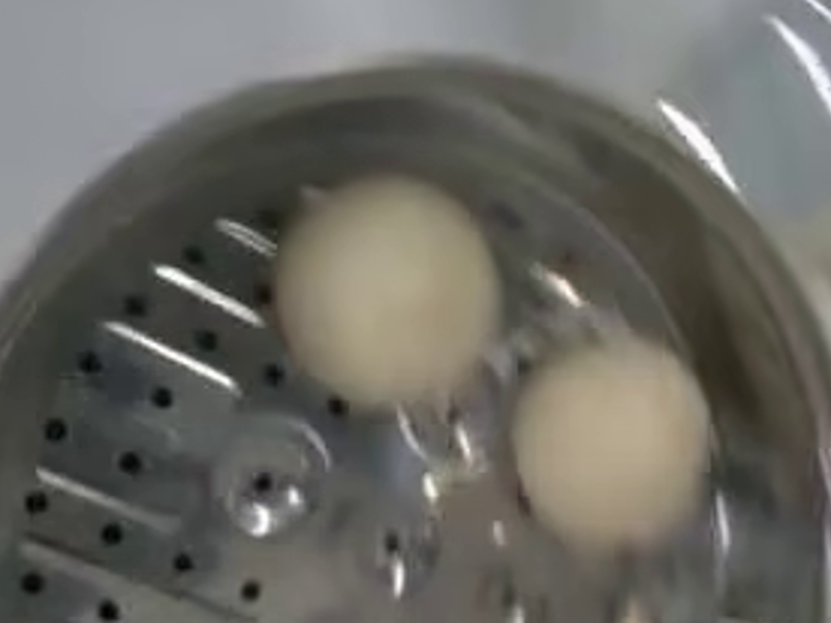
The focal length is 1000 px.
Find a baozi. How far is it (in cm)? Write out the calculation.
Position in the image: (386, 290)
Edges: (388, 173), (388, 404)
Size in the image = 404 - 173 = 231 px
Real size ~ 7.6 cm
Depth = focal length * real size / size in the image = 1000 * 7.6 / 231 = 32.9 cm
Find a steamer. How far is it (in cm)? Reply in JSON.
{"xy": [82, 540], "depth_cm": 31.2}
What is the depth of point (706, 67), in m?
0.573
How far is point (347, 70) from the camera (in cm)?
26.3
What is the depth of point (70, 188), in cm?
44.3
